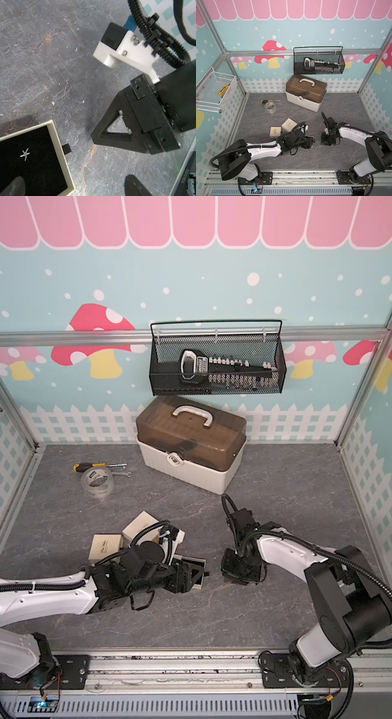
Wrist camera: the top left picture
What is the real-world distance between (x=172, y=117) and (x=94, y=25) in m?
0.247

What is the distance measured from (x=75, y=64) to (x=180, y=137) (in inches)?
6.91

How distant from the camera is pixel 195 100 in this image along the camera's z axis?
0.476ft

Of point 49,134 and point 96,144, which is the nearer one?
point 49,134

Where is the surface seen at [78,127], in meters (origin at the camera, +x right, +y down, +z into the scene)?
(-0.030, 0.041, 0.207)

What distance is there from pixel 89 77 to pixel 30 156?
16.2 cm

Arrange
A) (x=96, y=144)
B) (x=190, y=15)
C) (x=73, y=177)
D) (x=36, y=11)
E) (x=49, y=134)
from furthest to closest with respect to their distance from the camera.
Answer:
(x=190, y=15) → (x=36, y=11) → (x=96, y=144) → (x=73, y=177) → (x=49, y=134)

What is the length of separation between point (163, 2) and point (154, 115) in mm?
535

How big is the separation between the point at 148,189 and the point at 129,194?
201 millimetres

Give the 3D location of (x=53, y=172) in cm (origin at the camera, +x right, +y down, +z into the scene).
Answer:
(-4.8, 7.5, 14.3)

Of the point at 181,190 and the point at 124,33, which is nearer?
the point at 124,33

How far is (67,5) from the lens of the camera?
286 millimetres

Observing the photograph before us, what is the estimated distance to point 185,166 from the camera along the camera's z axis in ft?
1.161

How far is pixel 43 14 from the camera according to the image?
238mm

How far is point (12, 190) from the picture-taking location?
75mm

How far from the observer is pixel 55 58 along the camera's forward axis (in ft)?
0.730

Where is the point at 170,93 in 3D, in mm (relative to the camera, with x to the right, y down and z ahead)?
(70, -4, 158)

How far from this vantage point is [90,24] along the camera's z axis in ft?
1.024

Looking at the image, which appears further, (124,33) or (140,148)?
(124,33)

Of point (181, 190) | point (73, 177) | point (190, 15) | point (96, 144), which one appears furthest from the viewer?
point (190, 15)

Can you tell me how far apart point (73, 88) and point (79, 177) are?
122 mm

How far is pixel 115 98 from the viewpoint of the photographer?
181 mm

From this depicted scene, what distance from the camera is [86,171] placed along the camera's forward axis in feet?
0.631
